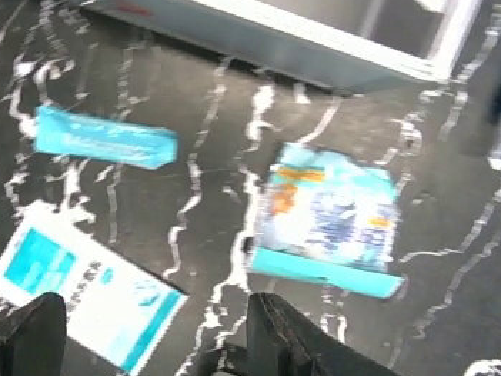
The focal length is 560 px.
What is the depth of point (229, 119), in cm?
29.7
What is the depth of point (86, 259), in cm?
31.5
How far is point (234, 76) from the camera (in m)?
0.293
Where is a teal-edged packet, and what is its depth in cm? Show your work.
Position in the image: (67, 133)
Opposite edges: (37, 127), (176, 154)
Size in the image = √((176 − 37)² + (154 − 127)²) = 142 px
Real size ≈ 7.6 cm
Depth = focal length × real size / size in the image = 560 × 7.6 / 142 = 30.0 cm
